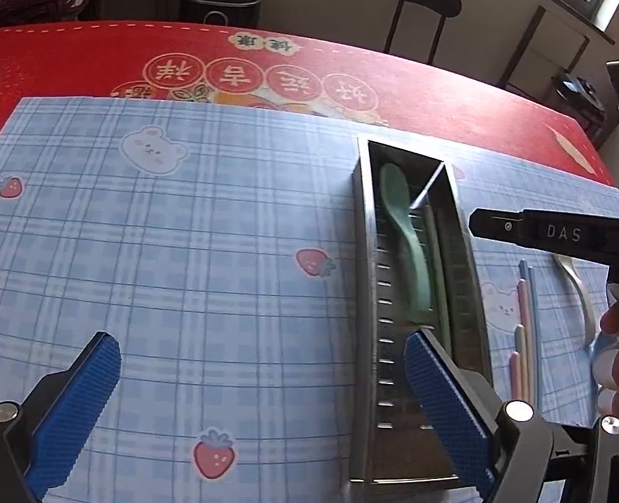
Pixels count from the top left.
the red tablecloth at (x=416, y=71) range from camera ... 53.9cm
farther-by the spot at (x=39, y=113) vs the spot at (x=29, y=380) ... 11.8cm
the spot at (x=533, y=304) observed depth ... 32.7cm
farthest of the spot at (x=204, y=408) and the spot at (x=530, y=39) ... the spot at (x=530, y=39)
